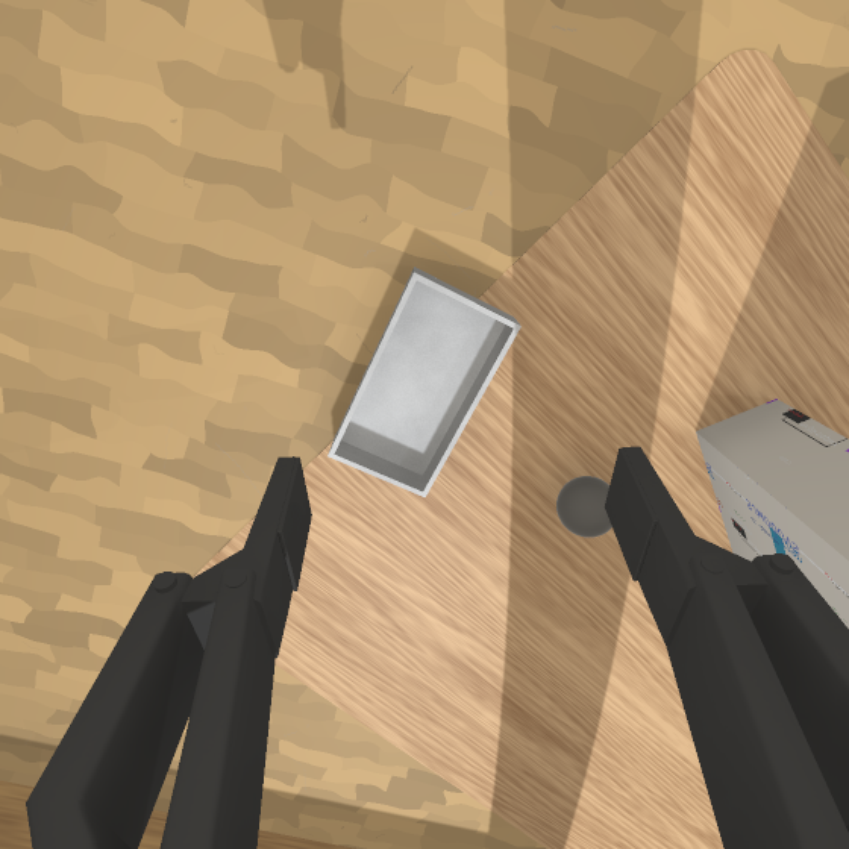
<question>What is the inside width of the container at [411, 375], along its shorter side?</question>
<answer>2.0 in</answer>
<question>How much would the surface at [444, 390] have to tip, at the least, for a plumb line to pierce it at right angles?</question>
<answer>0°</answer>
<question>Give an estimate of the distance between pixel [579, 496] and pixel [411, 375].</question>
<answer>4.3 in</answer>
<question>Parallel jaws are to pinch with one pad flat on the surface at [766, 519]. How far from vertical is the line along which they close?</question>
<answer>90°</answer>
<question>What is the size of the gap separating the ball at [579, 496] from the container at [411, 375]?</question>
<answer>2.7 in</answer>
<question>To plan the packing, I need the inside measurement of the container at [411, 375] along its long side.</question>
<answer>3.9 in</answer>
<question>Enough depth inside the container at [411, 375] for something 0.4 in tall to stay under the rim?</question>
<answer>yes</answer>
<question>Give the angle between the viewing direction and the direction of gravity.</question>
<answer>22°</answer>
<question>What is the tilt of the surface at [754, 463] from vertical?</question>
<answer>0°</answer>
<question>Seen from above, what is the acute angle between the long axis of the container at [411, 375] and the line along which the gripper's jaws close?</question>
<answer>62°</answer>
